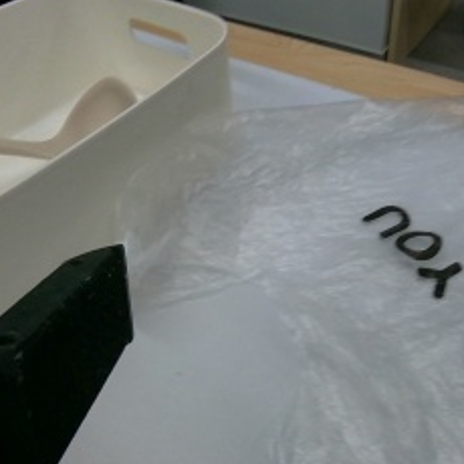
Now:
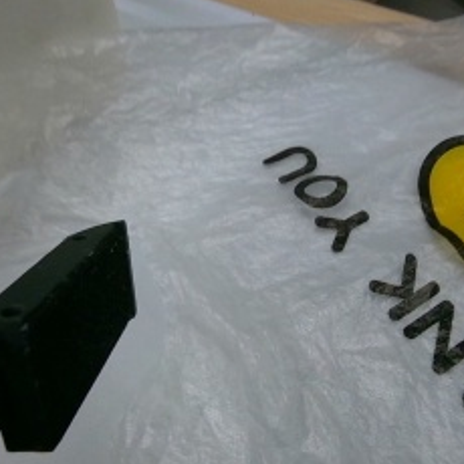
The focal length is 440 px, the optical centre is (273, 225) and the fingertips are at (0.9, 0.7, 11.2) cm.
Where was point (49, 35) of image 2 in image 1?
[189, 118]
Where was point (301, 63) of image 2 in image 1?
[387, 133]
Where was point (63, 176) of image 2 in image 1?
[198, 233]
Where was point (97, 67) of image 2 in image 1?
[225, 142]
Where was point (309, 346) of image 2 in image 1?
[426, 379]
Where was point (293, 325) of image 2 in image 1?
[410, 362]
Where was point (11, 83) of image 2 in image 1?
[168, 159]
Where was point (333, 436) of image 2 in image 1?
[459, 458]
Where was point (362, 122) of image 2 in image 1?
[445, 183]
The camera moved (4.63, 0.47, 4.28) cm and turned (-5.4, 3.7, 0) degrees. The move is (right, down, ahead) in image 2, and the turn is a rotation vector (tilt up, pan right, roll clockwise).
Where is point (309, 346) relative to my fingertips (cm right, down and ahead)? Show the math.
Match in image 1: (426, 379)
Lens distortion: small
Corrected for the turn = (426, 379) rotated by (5.4, -3.7, 0) degrees = (391, 331)
Parallax in x = 391 - 309 = 82 px
Pixels from centre = 391 - 273 = 118 px
Depth = (focal length * move right - pixels from centre * move ahead) / parallax = (440 * 4.63 - 118 * 4.28) / 82 = (2037.2 - 505.04) / 82 = 1532.16 / 82 = 18.7 cm
Right of the camera = (x - centre x) * depth / focal length = (309 - 273) * 18.7 / 440 = 1.5 cm
Down from the camera = (y - centre y) * depth / focal length = (346 - 225) * 18.7 / 440 = 5.1 cm
Offset = (right, down, depth) - fingertips = (1.5, 5.1, 18.7) - (0.9, 0.7, 11.2) = (0.6, 4.4, 7.5) cm
Between the fingers? no
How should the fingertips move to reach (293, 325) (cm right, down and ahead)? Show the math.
Match in image 1: (410, 362)
Lens distortion: small
Corrected for the turn = (410, 362) rotated by (5.4, -3.7, 0) degrees = (377, 316)
Parallax in x = 377 - 293 = 84 px
Pixels from centre = 377 - 273 = 104 px
Depth = (focal length * move right - pixels from centre * move ahead) / parallax = (440 * 4.63 - 104 * 4.28) / 84 = (2037.2 - 445.12) / 84 = 1592.08 / 84 = 19.0 cm
Right of the camera = (x - centre x) * depth / focal length = (293 - 273) * 19.0 / 440 = 0.9 cm
Down from the camera = (y - centre y) * depth / focal length = (325 - 225) * 19.0 / 440 = 4.3 cm
Offset = (right, down, depth) - fingertips = (0.9, 4.3, 19.0) - (0.9, 0.7, 11.2) = (0.0, 3.6, 7.8) cm
Between the fingers? no
